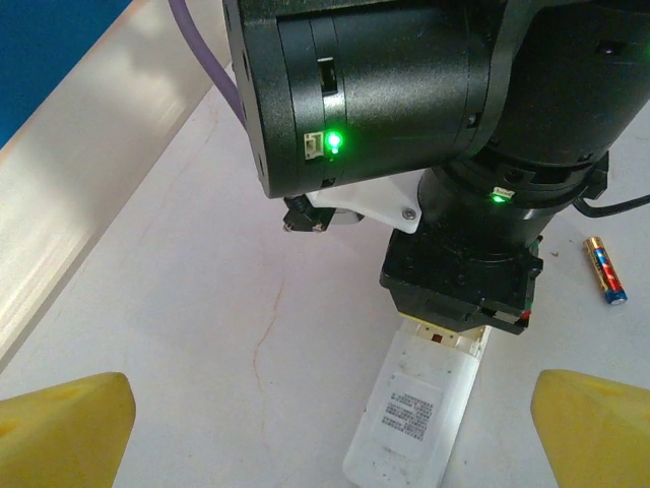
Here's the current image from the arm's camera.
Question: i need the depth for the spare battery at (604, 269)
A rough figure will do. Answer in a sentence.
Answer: It's roughly 236 millimetres from the lens.

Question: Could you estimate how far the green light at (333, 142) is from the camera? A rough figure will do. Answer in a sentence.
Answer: It's about 92 millimetres away.

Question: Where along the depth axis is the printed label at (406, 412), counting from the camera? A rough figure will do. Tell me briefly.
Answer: About 238 millimetres.

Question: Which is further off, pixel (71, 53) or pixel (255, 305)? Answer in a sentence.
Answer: It would be pixel (71, 53).

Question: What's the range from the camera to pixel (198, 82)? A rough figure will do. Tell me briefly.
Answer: Estimated at 565 millimetres.

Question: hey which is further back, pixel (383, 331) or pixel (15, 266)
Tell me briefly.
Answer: Pixel (15, 266).

